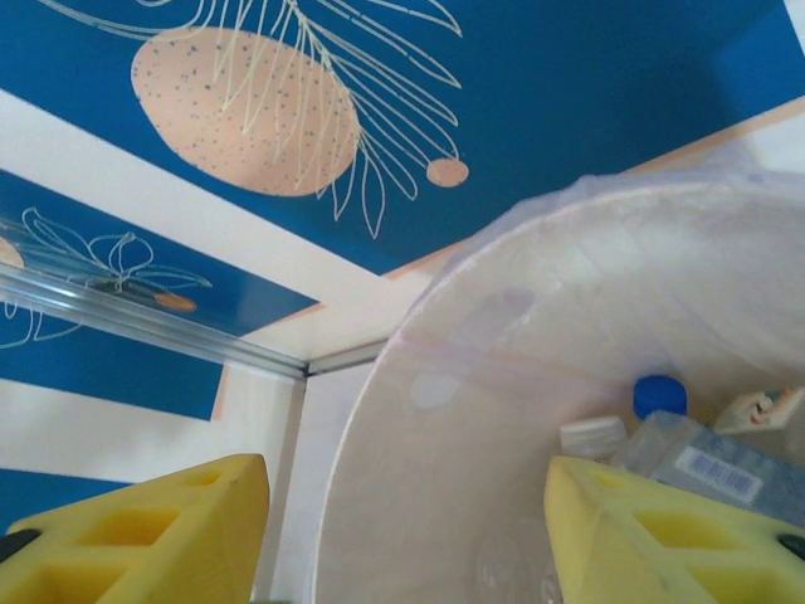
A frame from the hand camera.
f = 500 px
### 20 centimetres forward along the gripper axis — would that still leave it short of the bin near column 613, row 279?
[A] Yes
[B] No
[B]

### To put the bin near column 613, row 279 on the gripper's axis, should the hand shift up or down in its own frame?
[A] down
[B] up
[A]

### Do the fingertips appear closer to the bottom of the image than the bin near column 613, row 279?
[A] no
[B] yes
[B]

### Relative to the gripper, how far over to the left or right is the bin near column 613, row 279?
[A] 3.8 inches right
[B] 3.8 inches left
[A]

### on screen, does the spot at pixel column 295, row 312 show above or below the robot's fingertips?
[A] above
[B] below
[A]

